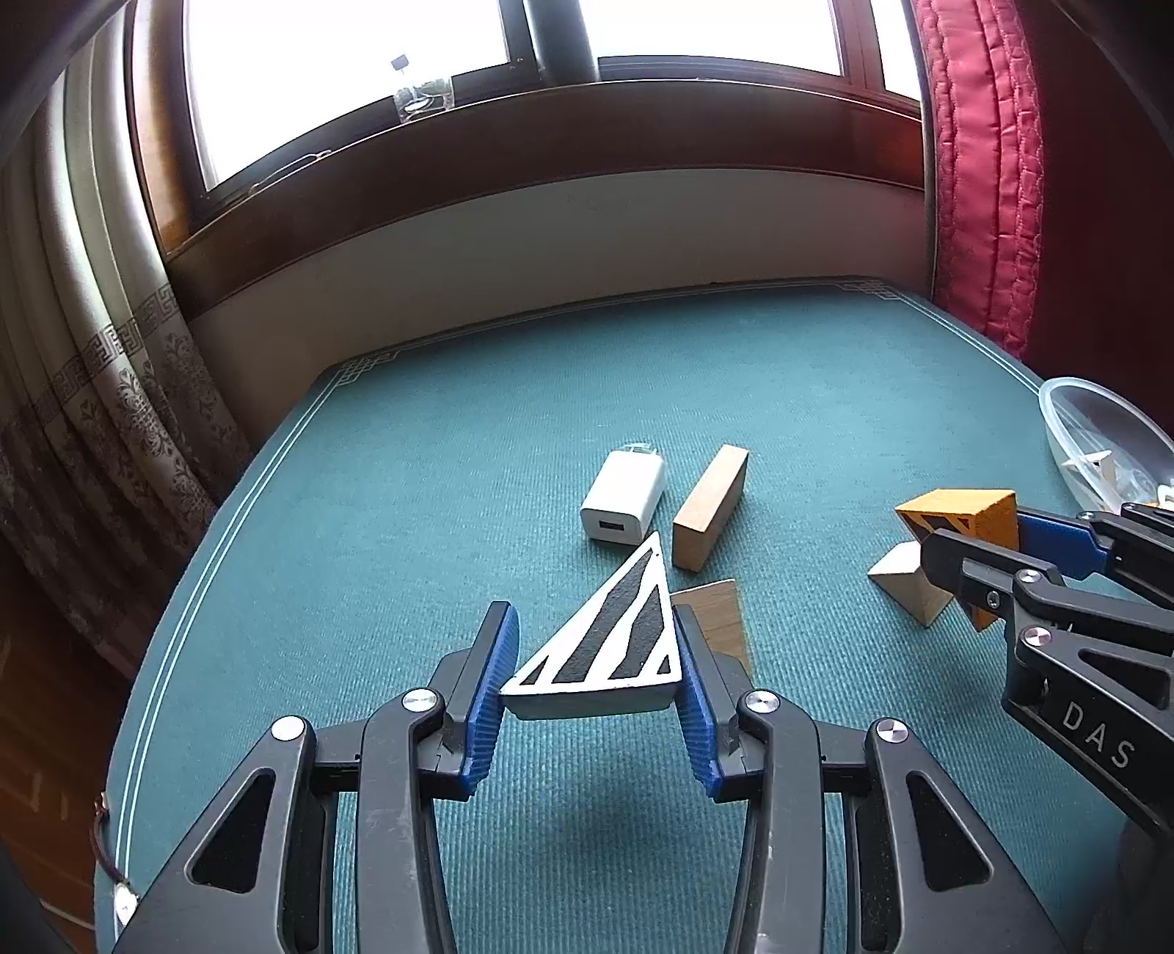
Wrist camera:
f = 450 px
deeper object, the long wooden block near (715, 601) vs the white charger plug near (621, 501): The white charger plug
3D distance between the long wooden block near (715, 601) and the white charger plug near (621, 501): 6.8 centimetres
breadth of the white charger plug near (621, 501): 3.2 centimetres
